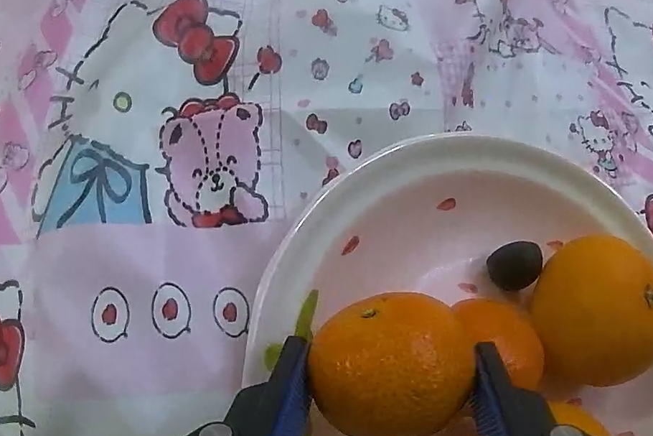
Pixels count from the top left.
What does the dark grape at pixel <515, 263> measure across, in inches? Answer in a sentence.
Side to side, the width of the dark grape at pixel <515, 263> is about 0.9 in.

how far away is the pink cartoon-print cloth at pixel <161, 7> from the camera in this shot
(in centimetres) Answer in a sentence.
In this image, the depth of the pink cartoon-print cloth at pixel <161, 7> is roughly 17.9 cm.

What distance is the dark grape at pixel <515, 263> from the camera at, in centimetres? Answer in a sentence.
The distance between the lens and the dark grape at pixel <515, 263> is 17.5 cm.

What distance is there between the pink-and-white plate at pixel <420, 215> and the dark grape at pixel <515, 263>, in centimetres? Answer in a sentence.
The Euclidean distance from the pink-and-white plate at pixel <420, 215> to the dark grape at pixel <515, 263> measures 4.4 cm.

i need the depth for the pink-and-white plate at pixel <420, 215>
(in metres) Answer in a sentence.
The pink-and-white plate at pixel <420, 215> sits 0.180 m from the camera.

